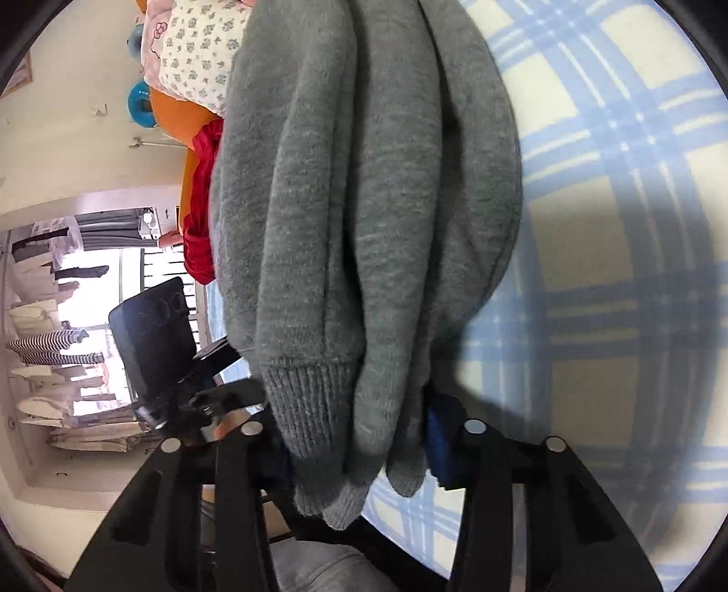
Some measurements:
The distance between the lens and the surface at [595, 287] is 66 mm.
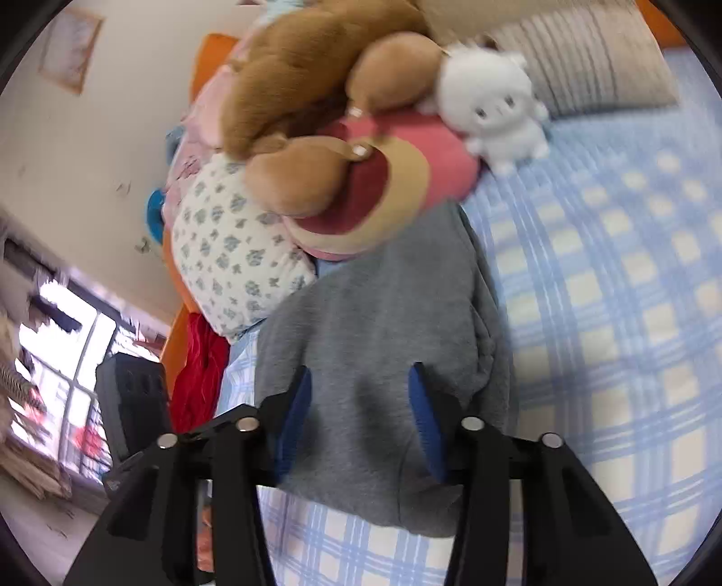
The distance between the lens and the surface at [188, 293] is 943 mm.
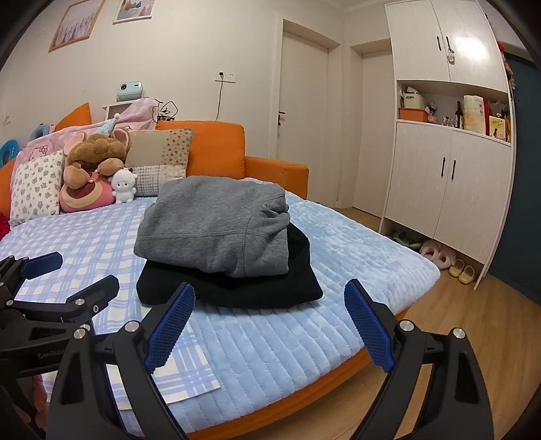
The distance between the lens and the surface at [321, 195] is 2434 mm.
